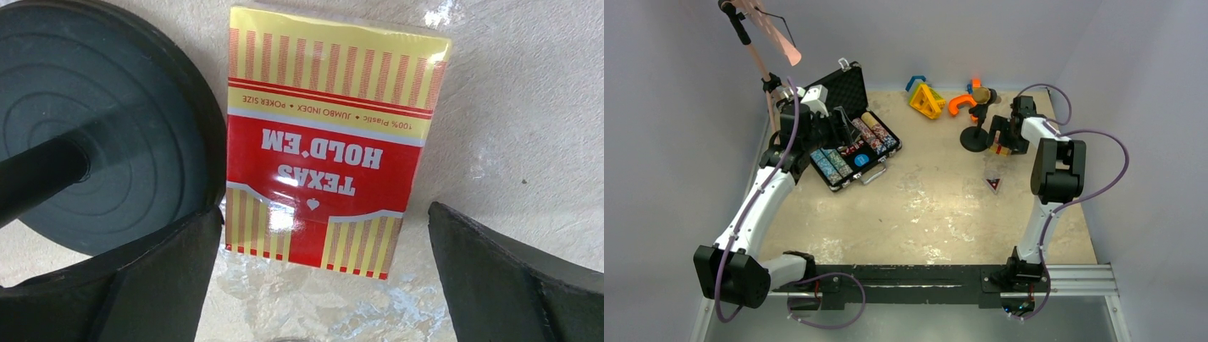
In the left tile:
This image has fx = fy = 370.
Does the camera see point (274, 73) at a greater distance than point (68, 184)? no
Between point (463, 257) and point (533, 146), what's closest to the camera? point (463, 257)
Checking: how far is point (463, 257) from the mic stand at (87, 120)? In millimeters, please. Leave out the unit. 139
Please tell me the depth of the mic stand at (87, 120) as seen from the camera. In millimeters, please. Leave out the unit. 139
The red deck at (328, 133) is how far from the camera? In millimeters, please. Leave out the unit. 120
What's the range from the camera to point (212, 148)? In millimeters, please. Leave out the unit. 140
